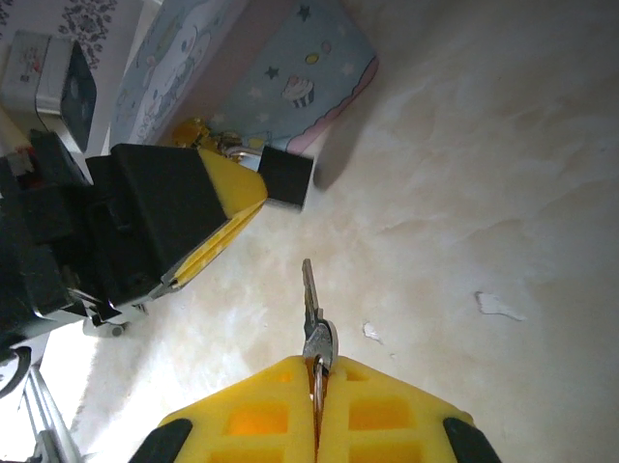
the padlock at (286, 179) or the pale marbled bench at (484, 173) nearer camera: the pale marbled bench
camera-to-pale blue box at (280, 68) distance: 18.8 centimetres
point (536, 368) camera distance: 11.5 centimetres
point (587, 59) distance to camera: 12.5 centimetres
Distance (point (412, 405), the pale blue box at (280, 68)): 16.9 centimetres
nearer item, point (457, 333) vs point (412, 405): point (412, 405)
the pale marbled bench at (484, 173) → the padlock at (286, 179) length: 9.6 centimetres
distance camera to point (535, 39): 13.9 centimetres
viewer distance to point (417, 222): 15.8 centimetres
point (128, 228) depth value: 14.7 centimetres
